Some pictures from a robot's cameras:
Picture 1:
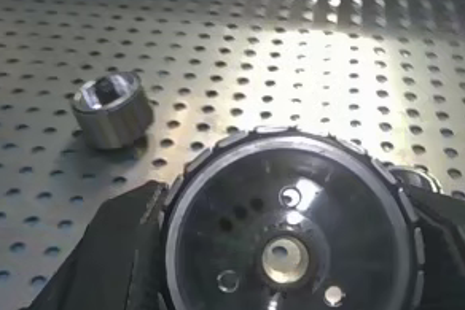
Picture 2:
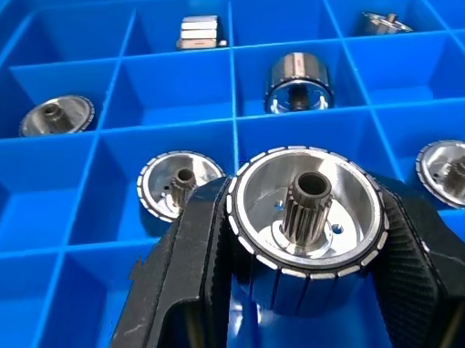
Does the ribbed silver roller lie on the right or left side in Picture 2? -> right
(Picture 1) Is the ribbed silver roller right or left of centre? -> left
